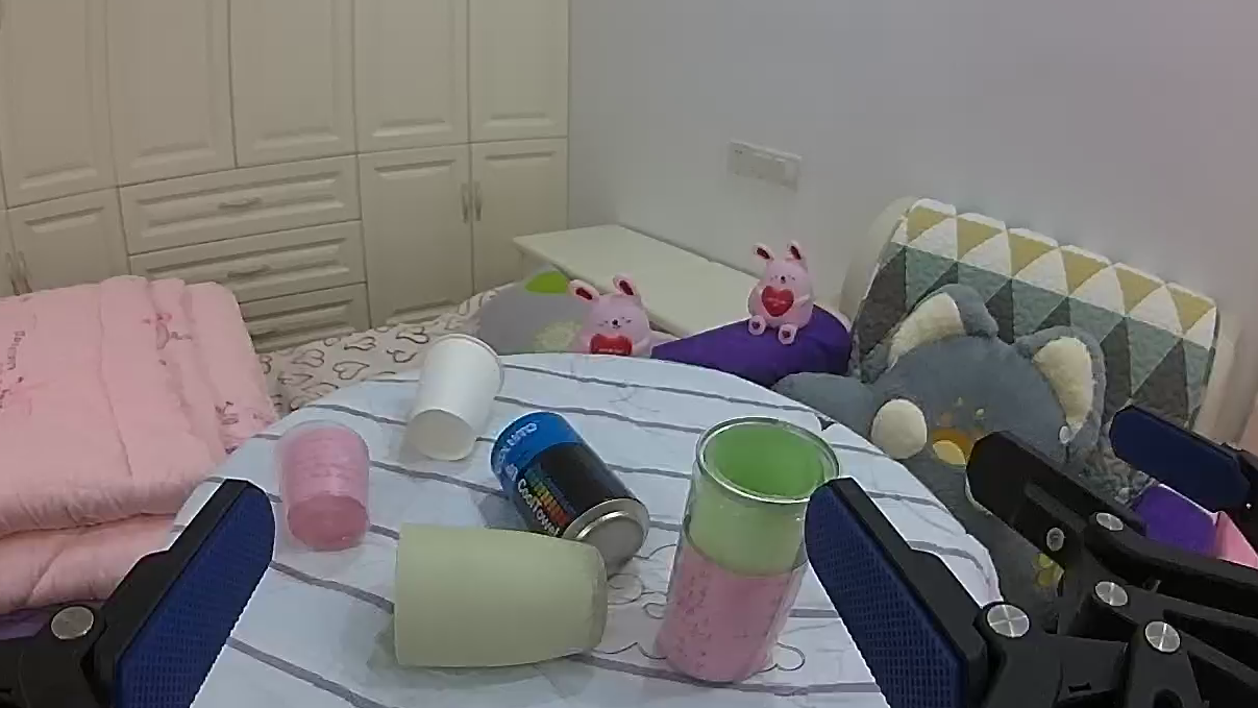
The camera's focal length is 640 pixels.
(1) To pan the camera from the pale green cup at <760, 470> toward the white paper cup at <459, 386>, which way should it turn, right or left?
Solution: left
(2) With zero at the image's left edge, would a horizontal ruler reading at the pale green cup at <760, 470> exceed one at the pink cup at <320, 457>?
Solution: yes
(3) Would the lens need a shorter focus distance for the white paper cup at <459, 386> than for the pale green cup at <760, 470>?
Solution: no
